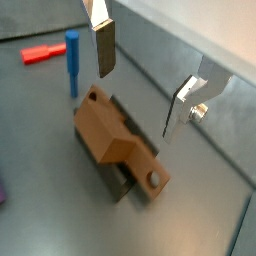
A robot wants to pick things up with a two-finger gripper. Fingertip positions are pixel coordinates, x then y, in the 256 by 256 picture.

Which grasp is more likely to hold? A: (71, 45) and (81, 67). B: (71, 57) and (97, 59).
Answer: A

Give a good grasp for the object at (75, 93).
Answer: [[59, 55], [85, 57]]

